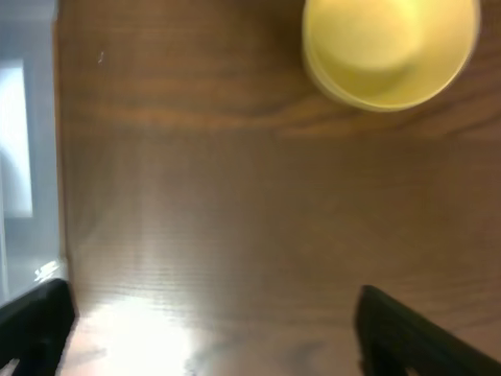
fingertip-to-yellow cup distance: 276 millimeters
